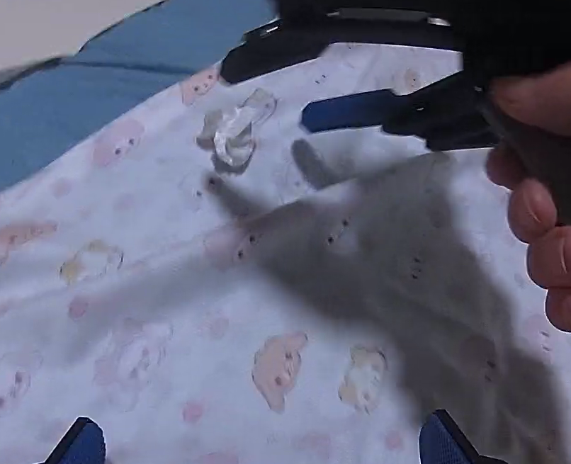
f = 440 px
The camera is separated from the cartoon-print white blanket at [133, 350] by 157 mm.
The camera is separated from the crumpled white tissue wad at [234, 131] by 247 mm.
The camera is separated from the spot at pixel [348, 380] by 175 mm.
